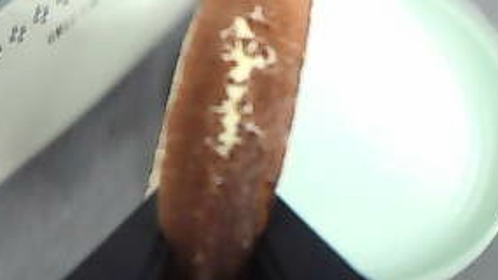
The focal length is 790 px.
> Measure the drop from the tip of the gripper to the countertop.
33.1 cm
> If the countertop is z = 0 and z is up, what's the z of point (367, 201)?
1.6 cm
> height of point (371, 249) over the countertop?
1.8 cm
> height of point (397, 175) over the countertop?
1.6 cm
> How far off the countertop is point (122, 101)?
0.0 cm
